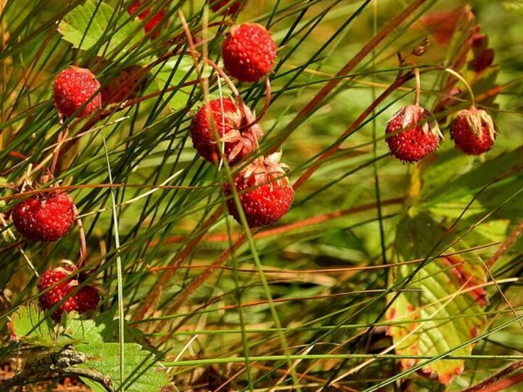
Query: How wide do my fingers need to spread to hold the berry stem at (x=81, y=240)? Answer in a sentence.
Result: I'd put it at 0.1 centimetres.
Query: Judging by the image, how wide do you think the ripe strawberry at (x=226, y=129) is? Tell me briefly.
Result: Best guess: 1.2 centimetres.
Query: will need to grip the serrated green leaf at (x=434, y=299), how wide is it
Tell me briefly.
Result: The serrated green leaf at (x=434, y=299): about 2.1 centimetres.
Query: closer one? the serrated green leaf at (x=434, y=299) / the berry stem at (x=81, y=240)
Answer in a sentence.
Result: Pretty sure it's the berry stem.
Query: How far does the ripe strawberry at (x=226, y=129) lie from the point of view of this shot? Tell me briefly.
Result: Looks like 26.8 centimetres.
